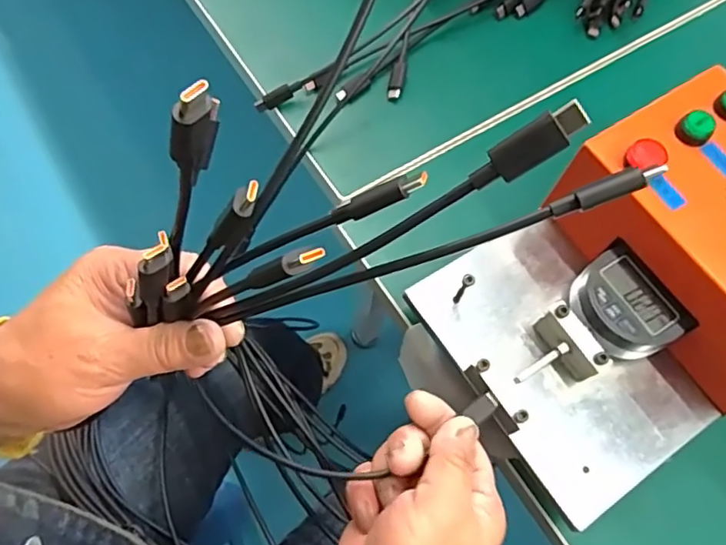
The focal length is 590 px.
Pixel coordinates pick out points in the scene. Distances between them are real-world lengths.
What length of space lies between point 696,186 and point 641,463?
0.471ft

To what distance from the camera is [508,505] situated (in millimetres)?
1147

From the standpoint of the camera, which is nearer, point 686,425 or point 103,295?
point 103,295

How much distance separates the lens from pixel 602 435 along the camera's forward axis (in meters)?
0.311

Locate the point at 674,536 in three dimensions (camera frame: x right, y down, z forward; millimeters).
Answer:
(170, 143, 325)

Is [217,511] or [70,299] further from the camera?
[217,511]

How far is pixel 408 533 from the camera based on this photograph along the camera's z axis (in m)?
0.246

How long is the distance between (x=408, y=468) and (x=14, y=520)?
0.526 feet

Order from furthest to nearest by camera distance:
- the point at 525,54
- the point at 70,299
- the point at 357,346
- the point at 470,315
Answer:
the point at 357,346, the point at 525,54, the point at 470,315, the point at 70,299

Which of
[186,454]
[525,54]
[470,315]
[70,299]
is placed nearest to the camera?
[70,299]

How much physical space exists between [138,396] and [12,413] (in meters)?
0.314

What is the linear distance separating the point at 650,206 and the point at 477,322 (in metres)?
0.106

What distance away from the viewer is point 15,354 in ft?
0.748

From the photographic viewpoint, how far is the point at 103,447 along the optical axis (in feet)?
1.591

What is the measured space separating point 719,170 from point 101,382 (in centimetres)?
30.9

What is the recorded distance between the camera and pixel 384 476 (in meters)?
0.285

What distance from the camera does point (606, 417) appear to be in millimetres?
315

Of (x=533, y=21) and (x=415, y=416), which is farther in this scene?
(x=533, y=21)

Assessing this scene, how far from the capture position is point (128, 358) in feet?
0.752

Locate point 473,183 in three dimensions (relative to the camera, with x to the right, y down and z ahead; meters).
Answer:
(0.032, -0.026, 0.170)

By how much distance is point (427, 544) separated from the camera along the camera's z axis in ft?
0.798

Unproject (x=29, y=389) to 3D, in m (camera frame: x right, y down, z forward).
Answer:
(-0.128, 0.045, 0.226)

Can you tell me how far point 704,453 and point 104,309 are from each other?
34.1 centimetres
